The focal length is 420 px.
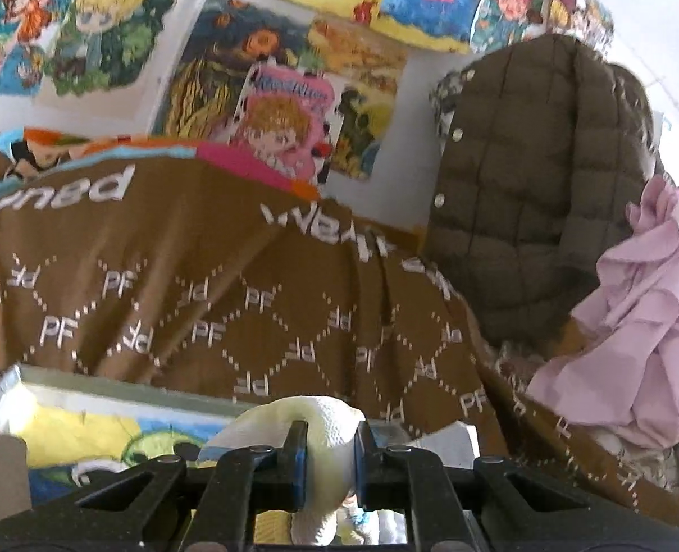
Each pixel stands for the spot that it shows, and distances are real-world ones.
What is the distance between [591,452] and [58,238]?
0.623 metres

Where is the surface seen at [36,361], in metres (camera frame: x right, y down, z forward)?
(-0.259, 0.064, 0.285)

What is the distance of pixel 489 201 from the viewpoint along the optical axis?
748 millimetres

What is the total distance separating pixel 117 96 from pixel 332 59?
1.677 feet

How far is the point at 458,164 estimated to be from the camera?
78.7cm

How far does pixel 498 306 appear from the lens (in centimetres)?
69.2

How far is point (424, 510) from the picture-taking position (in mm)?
68

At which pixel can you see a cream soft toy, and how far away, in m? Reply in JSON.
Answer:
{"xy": [319, 436], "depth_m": 0.118}

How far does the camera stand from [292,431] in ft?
0.388

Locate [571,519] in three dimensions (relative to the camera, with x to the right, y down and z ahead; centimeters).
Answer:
(4.3, 4.3, 5.8)

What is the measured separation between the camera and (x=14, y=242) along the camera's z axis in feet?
1.138

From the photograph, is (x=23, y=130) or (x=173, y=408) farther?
(x=23, y=130)

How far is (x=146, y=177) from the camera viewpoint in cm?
48.9

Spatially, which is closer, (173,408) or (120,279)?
(173,408)

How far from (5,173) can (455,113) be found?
2.841ft

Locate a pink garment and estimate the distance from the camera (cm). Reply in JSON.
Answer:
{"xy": [673, 308], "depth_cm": 41.1}

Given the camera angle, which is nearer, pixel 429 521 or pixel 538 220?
pixel 429 521

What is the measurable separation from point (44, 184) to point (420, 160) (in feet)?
2.913

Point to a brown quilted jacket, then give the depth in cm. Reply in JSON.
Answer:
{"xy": [539, 169], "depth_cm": 68.6}

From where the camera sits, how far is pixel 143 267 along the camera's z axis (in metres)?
0.393
